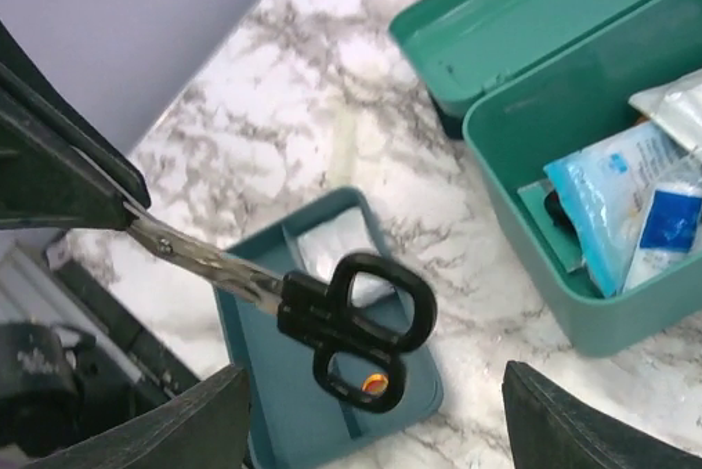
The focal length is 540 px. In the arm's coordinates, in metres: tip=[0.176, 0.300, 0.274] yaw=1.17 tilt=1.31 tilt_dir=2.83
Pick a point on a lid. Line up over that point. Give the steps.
Lid: pixel (491, 25)
Going straight down, the gripper lands at: (404, 400)
Offset right in the picture: about 0.028 m
Offset up in the picture: about 0.331 m
Picture right, in the arm's axes = (cos(yaw), sin(yaw)) = (cos(1.17), sin(1.17)) = (0.390, 0.921)
Picture up, in the arm's axes = (-sin(yaw), cos(yaw)) = (-0.921, 0.390)
Move = offset right * picture right + offset up * picture up = 0.028 * (0.390, 0.921) + 0.331 * (-0.921, 0.390) = (-0.294, 0.155) m
Target = tip + move = (0.176, 0.300) + (-0.294, 0.155) = (-0.118, 0.455) m
Length of the move = sqrt((-0.294)^2 + 0.155^2) = 0.332 m
Lined up to begin with (within 0.02 m)? 0.332 >= 0.02, so no
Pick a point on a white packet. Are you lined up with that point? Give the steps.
White packet: pixel (340, 237)
Going straight down, the gripper lands at: (404, 400)
Offset right in the picture: about -0.130 m
Offset up in the picture: about 0.211 m
Picture right, in the arm's axes = (cos(yaw), sin(yaw)) = (cos(1.17), sin(1.17)) = (0.390, 0.921)
Picture up, in the arm's axes = (-sin(yaw), cos(yaw)) = (-0.921, 0.390)
Move = offset right * picture right + offset up * picture up = -0.130 * (0.390, 0.921) + 0.211 * (-0.921, 0.390) = (-0.245, -0.037) m
Target = tip + move = (0.176, 0.300) + (-0.245, -0.037) = (-0.069, 0.263) m
Length of the move = sqrt((-0.245)^2 + (-0.037)^2) = 0.248 m
Lined up (within 0.02 m)? 0.248 >= 0.02, so no
